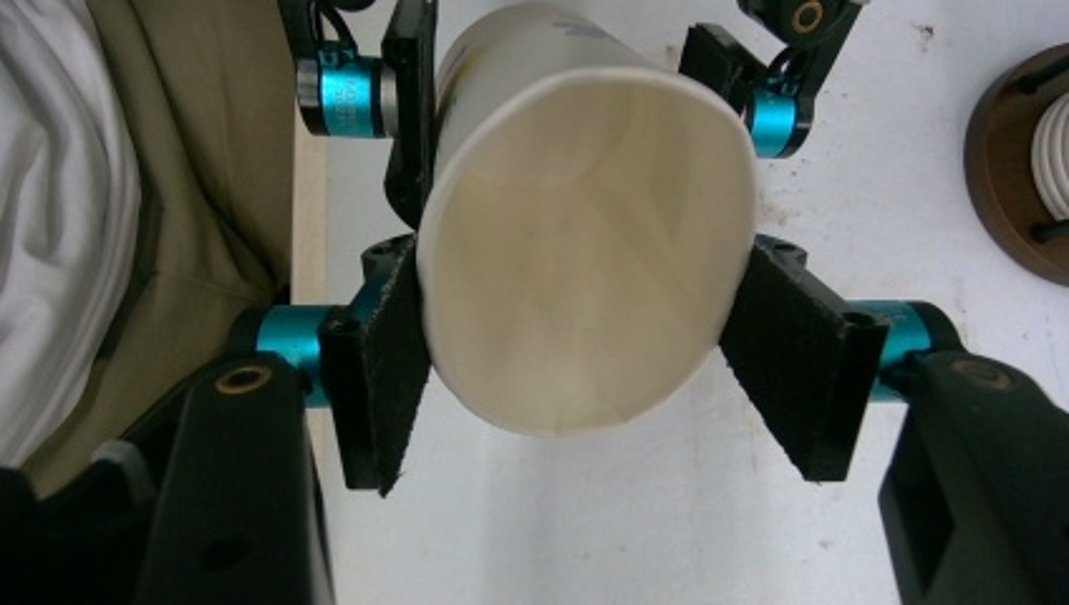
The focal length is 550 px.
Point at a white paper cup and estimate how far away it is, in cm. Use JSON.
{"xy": [598, 344], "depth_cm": 11.5}
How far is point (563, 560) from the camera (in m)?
0.205
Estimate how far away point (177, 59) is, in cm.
30.8
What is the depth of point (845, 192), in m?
0.231
